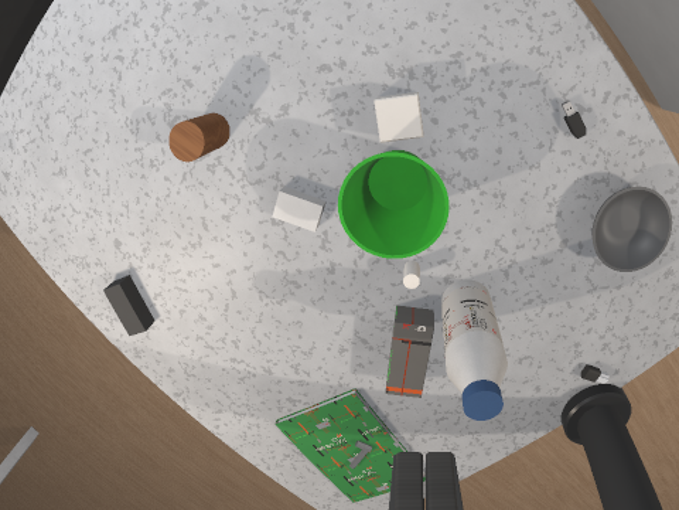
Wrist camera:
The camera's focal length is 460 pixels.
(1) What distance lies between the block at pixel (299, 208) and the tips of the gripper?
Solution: It measures 32.4 cm.
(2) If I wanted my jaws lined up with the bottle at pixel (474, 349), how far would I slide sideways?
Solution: Probably 4.8 cm to the right.
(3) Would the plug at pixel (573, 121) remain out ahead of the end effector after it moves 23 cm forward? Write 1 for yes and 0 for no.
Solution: 1
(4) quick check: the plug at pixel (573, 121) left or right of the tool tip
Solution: I'm going with right.
